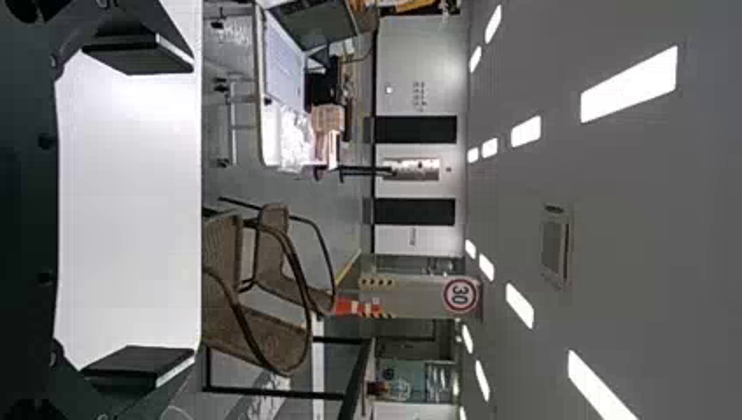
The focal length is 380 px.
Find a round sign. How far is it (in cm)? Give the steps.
Pixel: (459, 291)
Opposite edges: (443, 295), (476, 295)
Apparent span = 476 - 443 = 33 px
Physical span: about 42.1 cm
Depth = focal length * physical span / apparent span = 380 * 42.1 / 33 = 484.8 cm
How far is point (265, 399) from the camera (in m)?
2.972
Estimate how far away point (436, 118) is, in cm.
907.4
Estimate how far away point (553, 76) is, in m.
4.207
